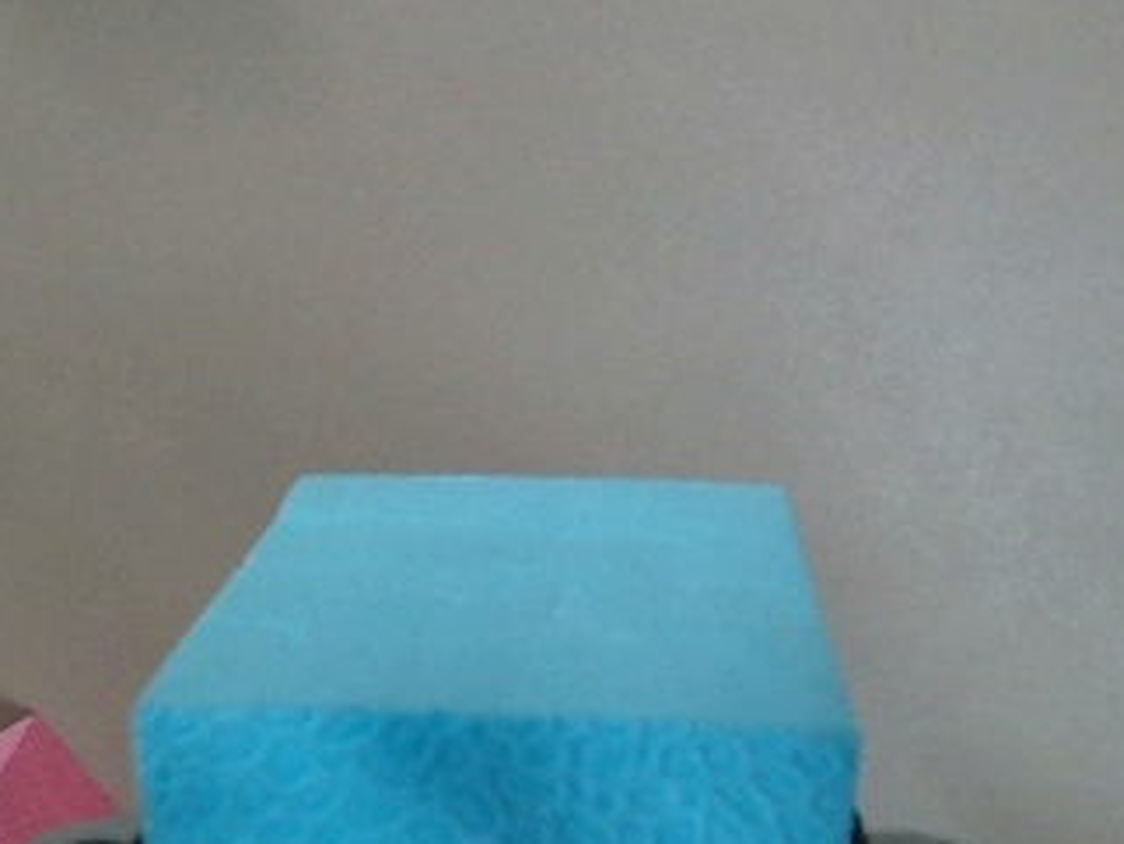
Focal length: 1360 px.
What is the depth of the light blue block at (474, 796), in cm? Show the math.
True size ≈ 5.6 cm
Edges: (145, 796), (852, 796)
Size in pixels = 852 - 145 = 707 px
Distance from the camera = focal length * true size / size in pixels = 1360 * 5.6 / 707 = 10.8 cm
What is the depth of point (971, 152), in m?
0.445
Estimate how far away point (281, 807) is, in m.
0.106
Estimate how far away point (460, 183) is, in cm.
43.5
